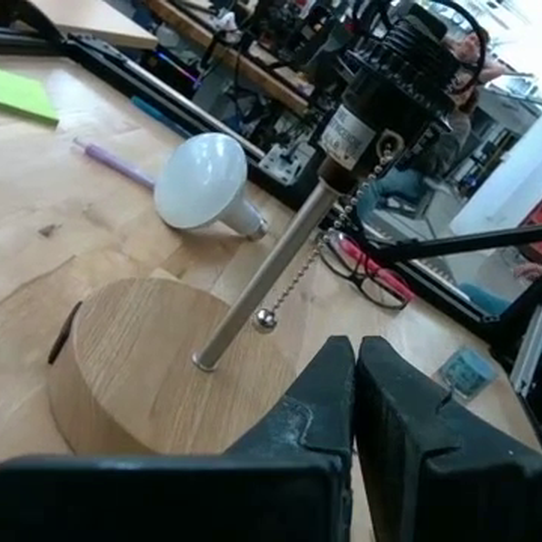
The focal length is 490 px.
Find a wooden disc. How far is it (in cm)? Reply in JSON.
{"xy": [139, 404], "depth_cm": 21.7}
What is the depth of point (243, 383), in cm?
27.3
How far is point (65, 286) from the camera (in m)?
0.30
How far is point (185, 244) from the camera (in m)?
0.43
